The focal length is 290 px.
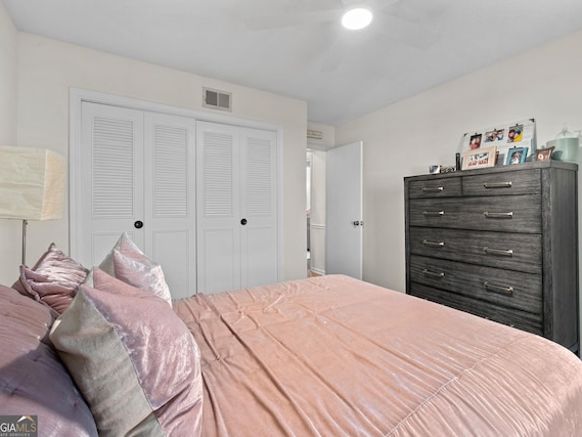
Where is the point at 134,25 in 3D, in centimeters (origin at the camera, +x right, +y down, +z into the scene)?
(-117, -146, 221)

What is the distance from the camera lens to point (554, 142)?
2193 mm

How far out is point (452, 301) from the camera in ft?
7.97

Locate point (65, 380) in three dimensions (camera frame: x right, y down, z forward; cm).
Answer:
(-45, 32, 59)

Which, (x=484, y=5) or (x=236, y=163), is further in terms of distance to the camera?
(x=236, y=163)

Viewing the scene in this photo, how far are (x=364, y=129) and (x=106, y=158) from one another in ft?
10.3

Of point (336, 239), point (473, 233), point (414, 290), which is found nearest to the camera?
point (473, 233)

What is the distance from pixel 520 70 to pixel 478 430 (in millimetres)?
2975

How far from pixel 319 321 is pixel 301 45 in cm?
217

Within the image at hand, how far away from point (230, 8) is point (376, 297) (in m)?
2.13

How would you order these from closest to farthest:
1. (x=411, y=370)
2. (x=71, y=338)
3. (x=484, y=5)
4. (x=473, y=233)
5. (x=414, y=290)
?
(x=71, y=338)
(x=411, y=370)
(x=484, y=5)
(x=473, y=233)
(x=414, y=290)

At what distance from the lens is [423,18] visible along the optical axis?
2.02 metres

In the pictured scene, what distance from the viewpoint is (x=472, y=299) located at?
228 centimetres

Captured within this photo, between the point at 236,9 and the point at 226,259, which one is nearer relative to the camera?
the point at 236,9

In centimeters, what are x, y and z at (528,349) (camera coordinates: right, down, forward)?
(90, 50, 107)

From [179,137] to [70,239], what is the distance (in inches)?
52.4

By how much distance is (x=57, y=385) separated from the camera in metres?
0.56

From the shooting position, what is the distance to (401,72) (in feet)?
9.22

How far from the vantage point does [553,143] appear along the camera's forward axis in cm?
222

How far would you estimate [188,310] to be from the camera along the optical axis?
60.0 inches

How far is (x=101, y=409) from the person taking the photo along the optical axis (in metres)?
0.59

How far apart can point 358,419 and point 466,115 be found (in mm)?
3099

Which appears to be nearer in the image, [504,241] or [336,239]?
[504,241]
